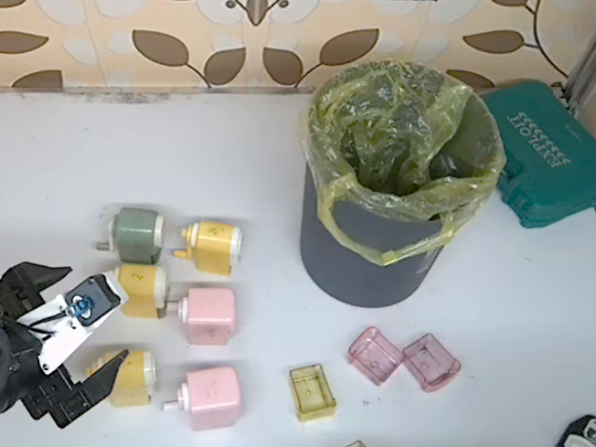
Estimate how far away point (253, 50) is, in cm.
119.5
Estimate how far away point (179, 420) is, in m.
0.834
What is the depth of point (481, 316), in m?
0.933
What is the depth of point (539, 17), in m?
1.140
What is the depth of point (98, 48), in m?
1.191
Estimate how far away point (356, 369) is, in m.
0.897
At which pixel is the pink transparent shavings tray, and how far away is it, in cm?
(370, 350), 91.7 cm
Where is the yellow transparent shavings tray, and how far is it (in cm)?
(315, 400), 87.5 cm
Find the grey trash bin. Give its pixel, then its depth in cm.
(357, 278), 98.0 cm
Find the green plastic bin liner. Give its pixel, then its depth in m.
(398, 153), 0.905 m
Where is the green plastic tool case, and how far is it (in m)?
(558, 165), 1.056 m
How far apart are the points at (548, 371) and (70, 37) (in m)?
0.897
